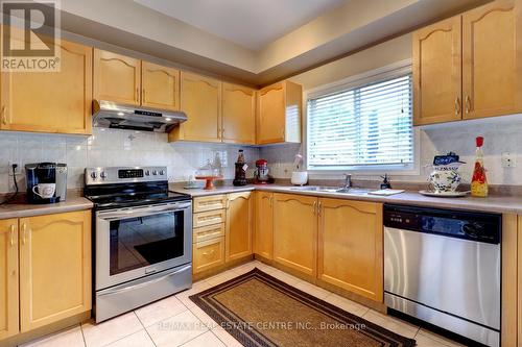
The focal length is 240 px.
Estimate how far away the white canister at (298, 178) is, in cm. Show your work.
Edges: (290, 178), (308, 178)
Physical size ≈ 21.7 cm
Size in pixels = 308 - 290 = 18 px
Distance = focal length × physical size / size in pixels = 240 × 21.7 / 18 = 289.3 cm
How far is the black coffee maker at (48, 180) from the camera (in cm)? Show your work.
Edges: (25, 182), (66, 182)
Physical size ≈ 30.3 cm
Size in pixels = 66 - 25 = 41 px
Distance = focal length × physical size / size in pixels = 240 × 30.3 / 41 = 177.4 cm
